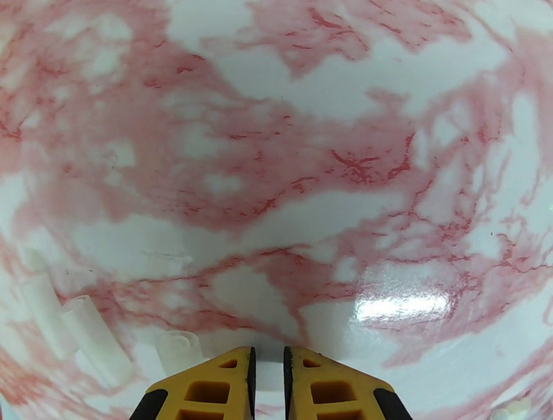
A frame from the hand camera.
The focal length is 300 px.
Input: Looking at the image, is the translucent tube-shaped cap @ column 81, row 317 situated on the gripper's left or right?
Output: left
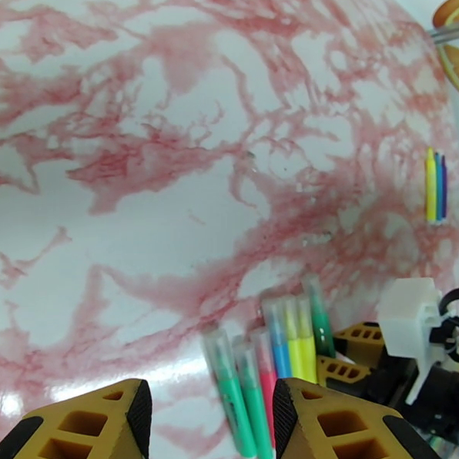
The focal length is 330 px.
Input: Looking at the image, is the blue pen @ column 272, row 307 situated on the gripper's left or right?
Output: right
